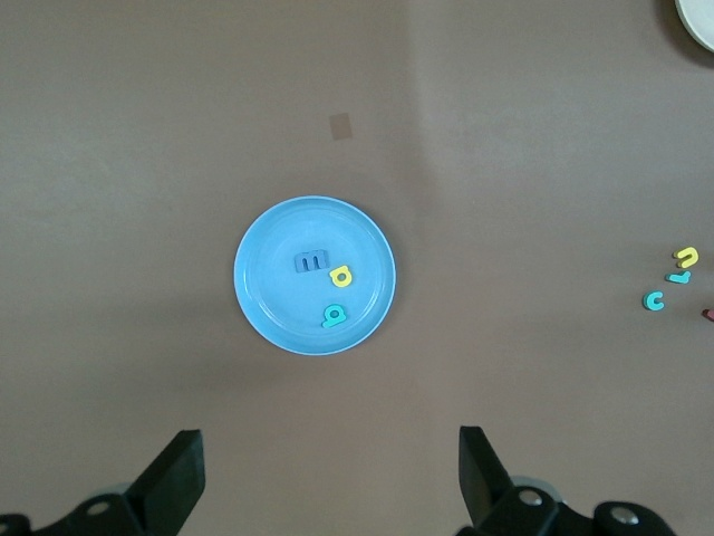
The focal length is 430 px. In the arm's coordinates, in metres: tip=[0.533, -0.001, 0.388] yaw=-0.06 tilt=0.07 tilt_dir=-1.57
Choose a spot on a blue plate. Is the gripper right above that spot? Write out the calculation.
Blue plate: at (316, 273)
Where the gripper would land: (351, 275)
Gap right in the picture: about -0.045 m
Gap up in the picture: about 0.003 m
Picture right, in the arm's axes = (cos(yaw), sin(yaw)) = (cos(-0.06), sin(-0.06)) = (0.998, -0.060)
Picture up, in the arm's axes = (-sin(yaw), cos(yaw)) = (0.060, 0.998)
Move = gap right * picture right + gap up * picture up = -0.045 * (0.998, -0.060) + 0.003 * (0.060, 0.998) = (-0.045, 0.006) m
Goal = tip + move = (0.533, -0.001) + (-0.045, 0.006) = (0.488, 0.005) m
Distance to move = sqrt((-0.045)^2 + 0.006^2) = 0.045 m
Lined up (within 0.02 m)? 0.045 >= 0.02, so no
